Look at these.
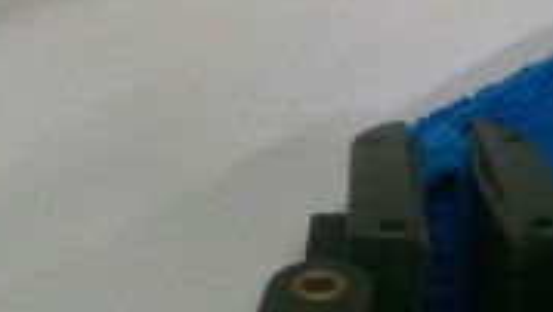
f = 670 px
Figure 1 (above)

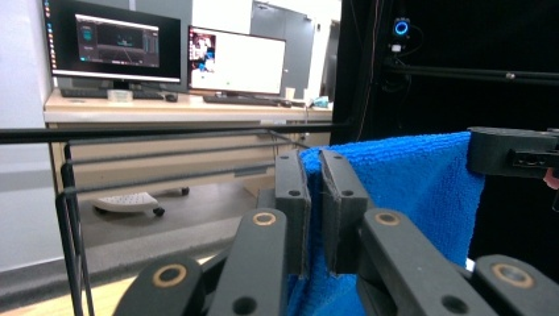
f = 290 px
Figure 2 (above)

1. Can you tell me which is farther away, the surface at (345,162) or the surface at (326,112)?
the surface at (326,112)
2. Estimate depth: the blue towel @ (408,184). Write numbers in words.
six inches
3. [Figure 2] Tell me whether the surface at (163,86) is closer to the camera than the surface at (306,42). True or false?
true
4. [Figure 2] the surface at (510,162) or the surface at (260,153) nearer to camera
the surface at (510,162)
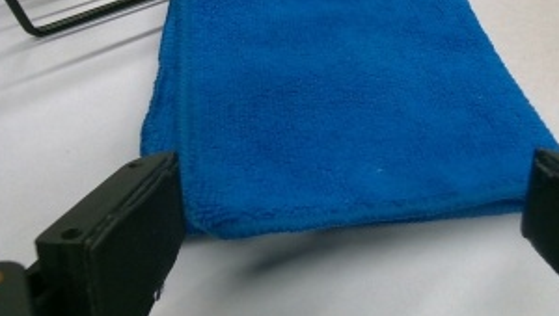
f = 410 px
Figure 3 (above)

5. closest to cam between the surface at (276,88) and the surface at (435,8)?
the surface at (276,88)
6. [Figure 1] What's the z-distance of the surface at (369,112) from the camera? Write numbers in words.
five inches
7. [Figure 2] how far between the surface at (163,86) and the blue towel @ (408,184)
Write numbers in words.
sixty-nine inches
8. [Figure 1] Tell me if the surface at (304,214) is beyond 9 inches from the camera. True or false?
false
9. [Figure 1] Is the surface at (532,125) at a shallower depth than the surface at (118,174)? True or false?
true
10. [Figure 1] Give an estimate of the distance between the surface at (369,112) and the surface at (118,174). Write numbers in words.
two inches
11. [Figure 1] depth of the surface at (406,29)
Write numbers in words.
five inches
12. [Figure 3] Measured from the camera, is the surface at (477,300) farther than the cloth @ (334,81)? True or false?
false
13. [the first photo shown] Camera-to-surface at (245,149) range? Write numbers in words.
five inches
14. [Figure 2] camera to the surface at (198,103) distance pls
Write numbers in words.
fifty-nine inches
